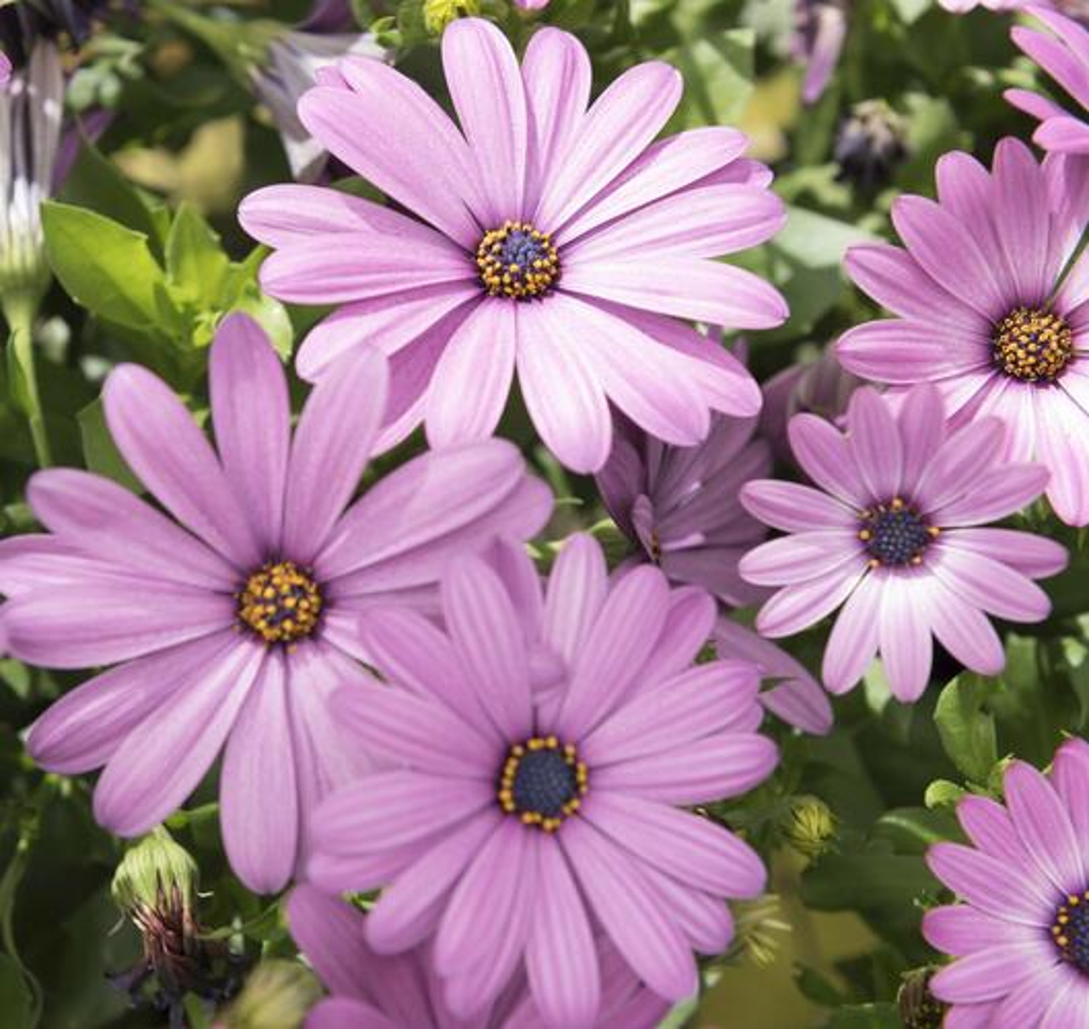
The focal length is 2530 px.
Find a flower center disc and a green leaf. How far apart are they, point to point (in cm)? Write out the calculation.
Flower center disc: pixel (542, 783), depth ≈ 30.1 cm
Green leaf: pixel (103, 264), depth ≈ 36.2 cm
Gap across the image ≈ 9.3 cm
Depth gap = 36.2 - 30.1 = 6.1 cm
Straight-line distance = √(gap across the image² + depth gap²) = √(9.3² + 6.1²) = 11.1 cm
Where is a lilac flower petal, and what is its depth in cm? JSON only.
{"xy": [262, 785], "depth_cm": 29.9}
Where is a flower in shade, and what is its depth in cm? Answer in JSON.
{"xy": [235, 587], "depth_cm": 31.2}
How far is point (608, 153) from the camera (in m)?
0.336
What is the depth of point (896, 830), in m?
0.373
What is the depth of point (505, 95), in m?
0.332
